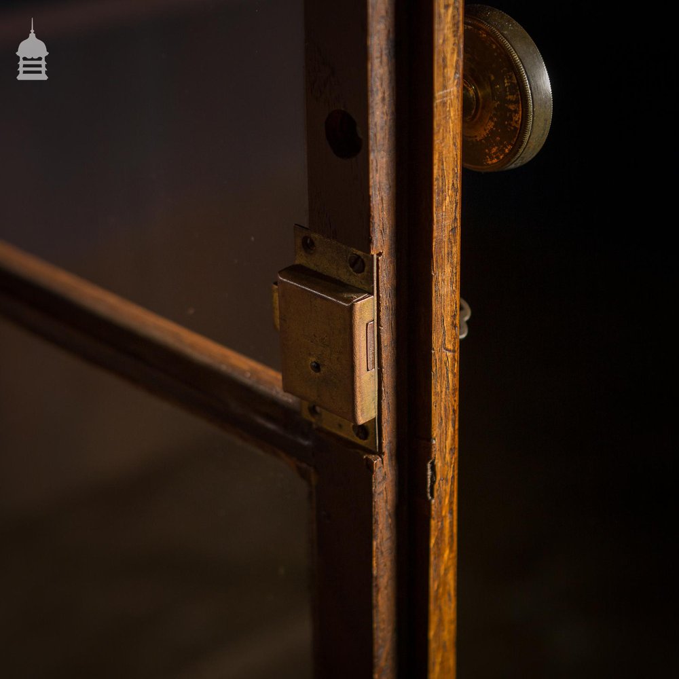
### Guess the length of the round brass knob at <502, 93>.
about 4 cm

